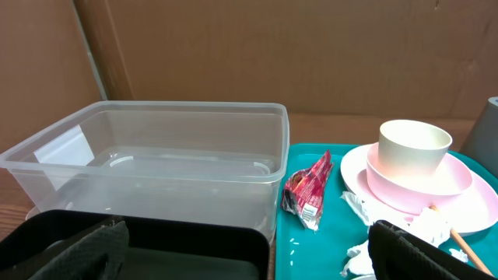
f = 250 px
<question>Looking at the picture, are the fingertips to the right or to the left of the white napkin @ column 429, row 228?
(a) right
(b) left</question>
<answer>b</answer>
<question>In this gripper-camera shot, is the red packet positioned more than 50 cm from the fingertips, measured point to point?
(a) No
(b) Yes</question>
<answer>a</answer>
